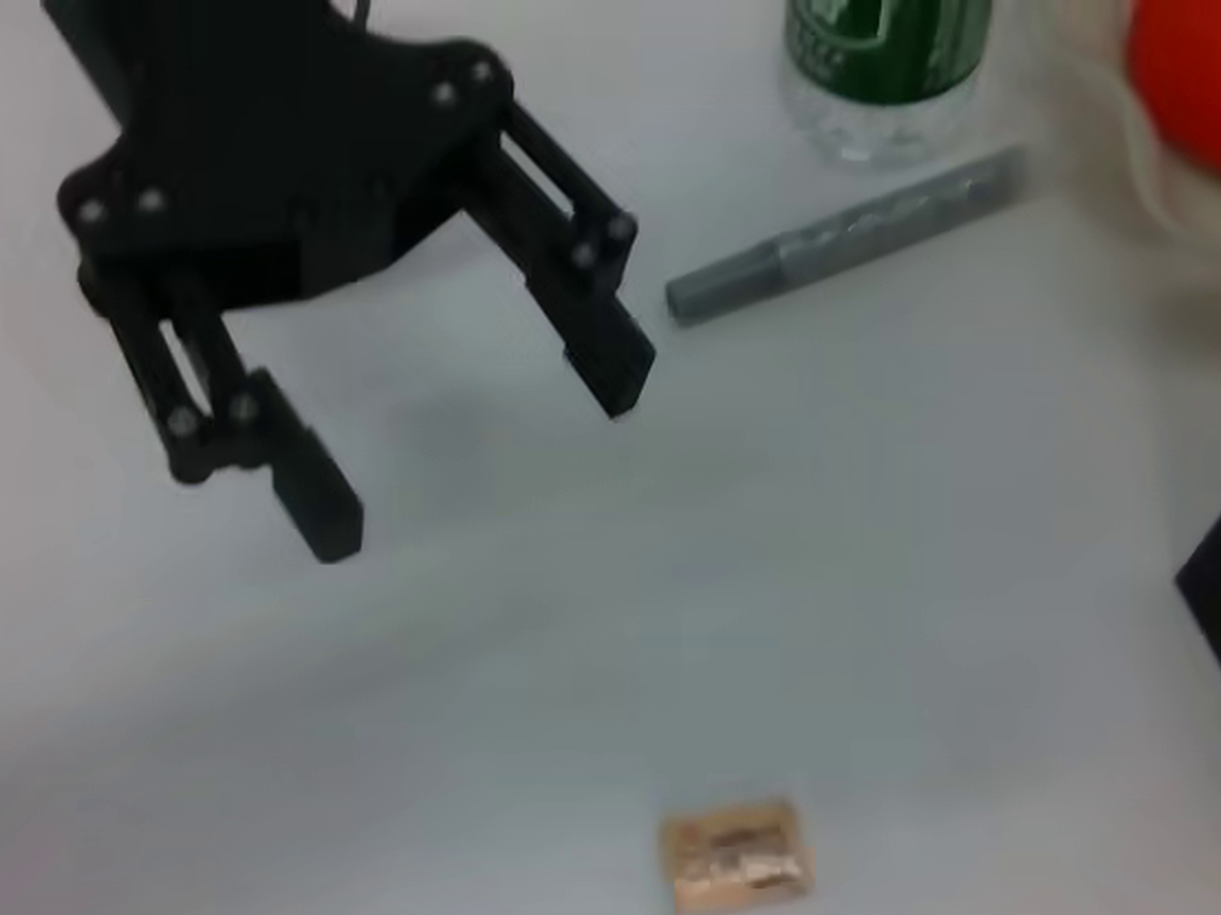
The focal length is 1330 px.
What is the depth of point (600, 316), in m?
0.26
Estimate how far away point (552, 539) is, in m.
0.36
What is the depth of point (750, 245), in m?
0.40
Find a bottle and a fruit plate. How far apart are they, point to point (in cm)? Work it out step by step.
Bottle: pixel (882, 71), depth ≈ 37.0 cm
Fruit plate: pixel (1208, 210), depth ≈ 38.5 cm
Offset in the image plane ≈ 10.2 cm
Depth offset = 38.5 - 37.0 = 1.5 cm
Total distance = √(offset in the image plane² + depth offset²) = √(10.2² + 1.5²) = 10.3 cm
